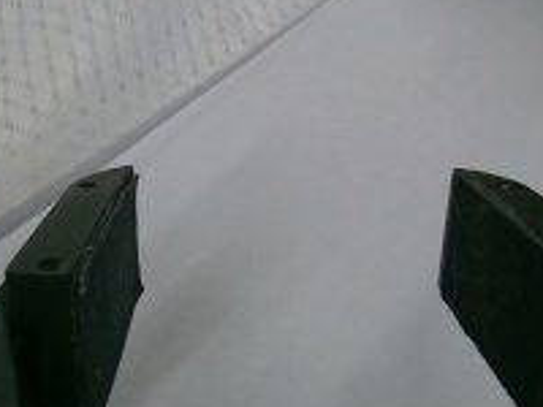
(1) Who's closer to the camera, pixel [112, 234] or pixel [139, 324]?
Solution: pixel [112, 234]
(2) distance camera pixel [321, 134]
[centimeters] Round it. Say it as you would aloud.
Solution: eighteen centimetres
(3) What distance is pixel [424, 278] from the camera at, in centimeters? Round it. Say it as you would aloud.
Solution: seventeen centimetres
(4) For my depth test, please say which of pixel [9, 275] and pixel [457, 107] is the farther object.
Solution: pixel [457, 107]
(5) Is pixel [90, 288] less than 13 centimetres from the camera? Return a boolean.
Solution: true
